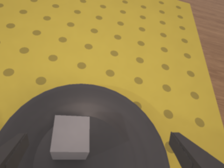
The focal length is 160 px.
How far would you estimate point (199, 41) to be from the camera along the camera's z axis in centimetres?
42.7

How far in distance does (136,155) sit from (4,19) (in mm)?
356

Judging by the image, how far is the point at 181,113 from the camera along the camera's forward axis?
0.939 ft

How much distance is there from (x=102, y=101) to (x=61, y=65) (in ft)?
0.343

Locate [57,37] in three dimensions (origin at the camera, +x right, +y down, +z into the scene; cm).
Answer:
(-11.2, -9.6, 32.5)

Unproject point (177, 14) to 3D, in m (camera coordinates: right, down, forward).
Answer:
(0.188, -0.200, 0.486)

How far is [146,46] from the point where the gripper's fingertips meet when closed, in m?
0.298

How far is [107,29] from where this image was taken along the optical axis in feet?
1.234

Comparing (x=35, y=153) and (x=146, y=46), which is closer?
(x=35, y=153)

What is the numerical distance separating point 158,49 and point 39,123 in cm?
28.9

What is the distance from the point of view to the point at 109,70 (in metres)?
0.305

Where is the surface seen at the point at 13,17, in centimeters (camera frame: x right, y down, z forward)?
(-20.9, -14.1, 33.0)

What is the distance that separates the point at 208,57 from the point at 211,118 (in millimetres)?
1454

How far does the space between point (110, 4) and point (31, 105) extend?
13.90 inches

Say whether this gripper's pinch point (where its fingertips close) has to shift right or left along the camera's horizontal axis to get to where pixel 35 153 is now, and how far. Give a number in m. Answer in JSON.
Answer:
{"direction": "left", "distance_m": 0.086}

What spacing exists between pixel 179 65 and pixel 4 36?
0.356m

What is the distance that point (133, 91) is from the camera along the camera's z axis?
289mm

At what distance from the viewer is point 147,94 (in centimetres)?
29.3

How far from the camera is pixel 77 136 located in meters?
0.179

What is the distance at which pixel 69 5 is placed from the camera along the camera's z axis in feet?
1.312

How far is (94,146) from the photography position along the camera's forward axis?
0.216m
